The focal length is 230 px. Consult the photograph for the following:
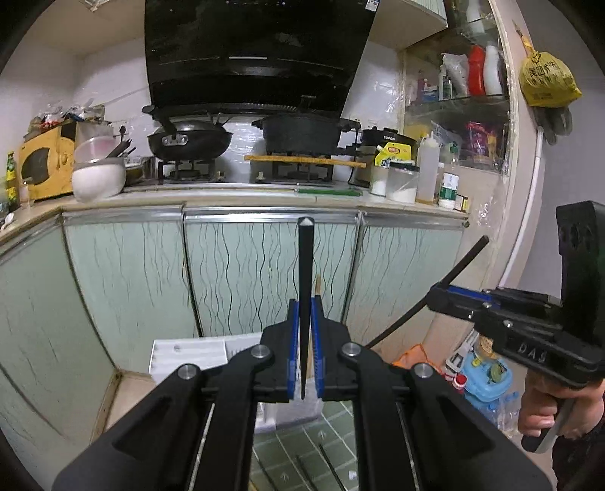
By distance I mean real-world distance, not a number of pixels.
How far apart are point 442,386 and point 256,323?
0.659 metres

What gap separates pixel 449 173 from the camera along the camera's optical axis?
0.650 meters

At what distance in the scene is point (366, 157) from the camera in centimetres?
86.9

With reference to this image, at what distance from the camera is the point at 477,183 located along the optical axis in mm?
607

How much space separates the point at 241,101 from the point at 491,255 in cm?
115.0

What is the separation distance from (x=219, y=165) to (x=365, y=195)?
2.259 feet

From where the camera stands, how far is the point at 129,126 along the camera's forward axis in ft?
2.624

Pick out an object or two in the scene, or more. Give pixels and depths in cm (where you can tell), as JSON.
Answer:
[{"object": "blue container", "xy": [487, 378]}, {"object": "pot", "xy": [302, 132], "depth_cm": 69.2}, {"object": "wok", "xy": [189, 139], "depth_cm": 59.5}, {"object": "black chopstick", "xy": [304, 271], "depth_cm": 10.4}, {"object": "white slotted utensil holder", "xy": [189, 353], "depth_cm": 25.3}]

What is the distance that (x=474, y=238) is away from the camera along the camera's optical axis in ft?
2.133

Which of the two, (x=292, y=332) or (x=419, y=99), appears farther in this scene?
(x=419, y=99)

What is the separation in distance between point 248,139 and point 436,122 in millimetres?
885

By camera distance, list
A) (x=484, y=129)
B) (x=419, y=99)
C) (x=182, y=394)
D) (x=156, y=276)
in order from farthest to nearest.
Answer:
(x=419, y=99)
(x=484, y=129)
(x=156, y=276)
(x=182, y=394)

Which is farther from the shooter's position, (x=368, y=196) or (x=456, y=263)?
(x=456, y=263)

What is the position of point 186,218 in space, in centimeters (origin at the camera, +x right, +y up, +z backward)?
(-28.0, 7.6, -51.1)

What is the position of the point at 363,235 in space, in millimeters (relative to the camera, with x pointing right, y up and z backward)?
(162, 40, -599)

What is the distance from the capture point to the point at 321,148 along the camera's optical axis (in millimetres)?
732

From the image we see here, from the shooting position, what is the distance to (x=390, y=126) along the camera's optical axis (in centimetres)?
104.7

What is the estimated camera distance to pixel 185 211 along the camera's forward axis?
506mm
